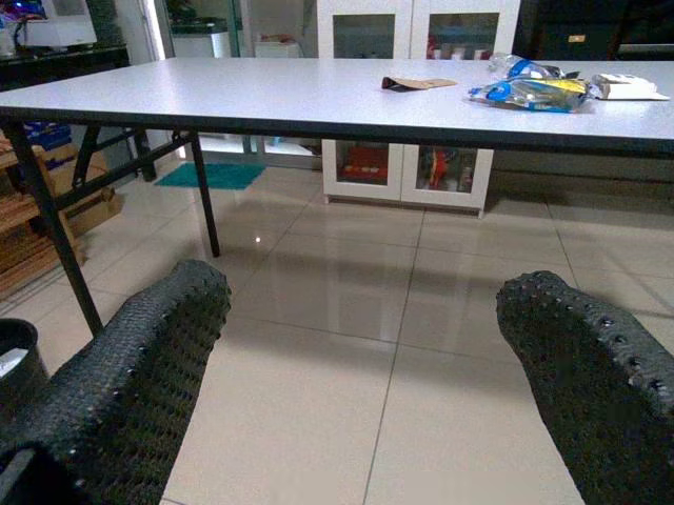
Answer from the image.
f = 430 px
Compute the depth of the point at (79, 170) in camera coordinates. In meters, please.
It's roughly 0.934 meters from the lens.

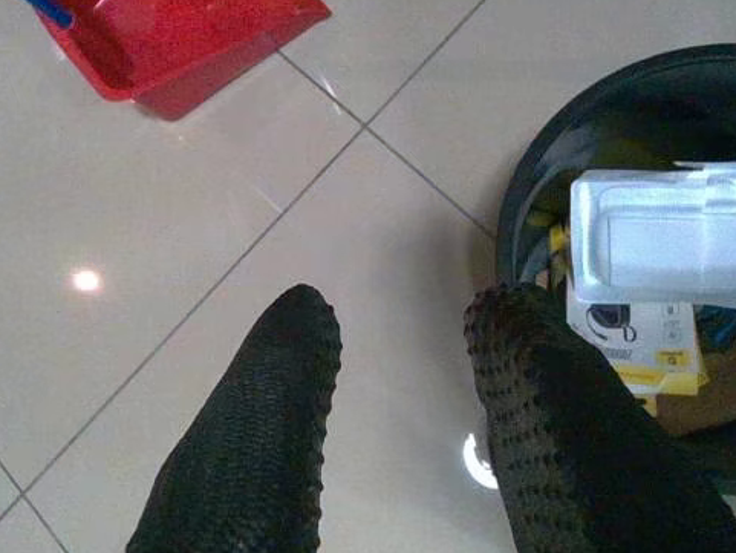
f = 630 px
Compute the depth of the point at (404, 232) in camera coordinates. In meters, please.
It's roughly 0.645 meters from the lens.

